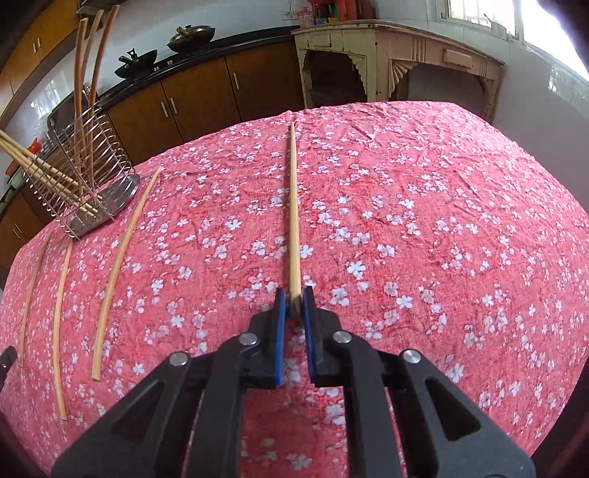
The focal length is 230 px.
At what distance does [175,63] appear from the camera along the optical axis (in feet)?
2.81

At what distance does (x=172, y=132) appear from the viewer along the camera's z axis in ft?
3.51

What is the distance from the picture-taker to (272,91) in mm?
1095

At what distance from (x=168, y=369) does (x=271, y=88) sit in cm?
136.7

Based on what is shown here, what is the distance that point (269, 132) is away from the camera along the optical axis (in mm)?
271

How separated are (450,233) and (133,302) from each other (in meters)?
0.24

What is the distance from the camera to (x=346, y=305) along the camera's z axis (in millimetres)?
121

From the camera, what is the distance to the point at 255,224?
16.9cm

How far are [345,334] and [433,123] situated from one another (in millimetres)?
354

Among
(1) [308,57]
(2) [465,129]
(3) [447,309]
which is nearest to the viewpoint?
(3) [447,309]

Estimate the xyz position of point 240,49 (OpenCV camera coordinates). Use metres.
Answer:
(-0.276, -1.000, 0.844)

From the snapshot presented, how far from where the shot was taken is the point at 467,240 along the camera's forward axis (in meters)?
0.14

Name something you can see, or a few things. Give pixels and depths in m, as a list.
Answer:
- old cream wooden stand [398, 63]: 0.448 m

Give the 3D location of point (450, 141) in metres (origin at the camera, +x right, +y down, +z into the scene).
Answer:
(0.215, -0.136, 0.233)

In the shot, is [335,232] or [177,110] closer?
[335,232]

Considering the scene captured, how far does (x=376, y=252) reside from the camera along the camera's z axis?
14.0 centimetres

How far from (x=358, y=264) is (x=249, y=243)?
75 millimetres

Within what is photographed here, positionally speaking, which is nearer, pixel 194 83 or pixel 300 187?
pixel 300 187
